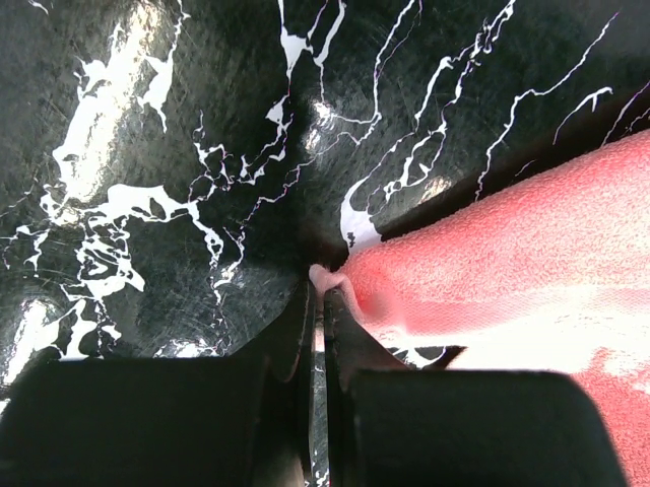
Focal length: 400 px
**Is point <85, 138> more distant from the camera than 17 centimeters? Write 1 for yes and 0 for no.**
0

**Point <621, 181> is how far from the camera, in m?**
I'd estimate 0.146 meters.

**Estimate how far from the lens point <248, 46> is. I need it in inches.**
4.7 inches or so.

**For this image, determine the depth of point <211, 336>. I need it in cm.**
16.5 centimeters or so.

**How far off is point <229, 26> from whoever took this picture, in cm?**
Roughly 11.6 centimeters.

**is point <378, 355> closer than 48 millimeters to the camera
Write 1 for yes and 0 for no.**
0

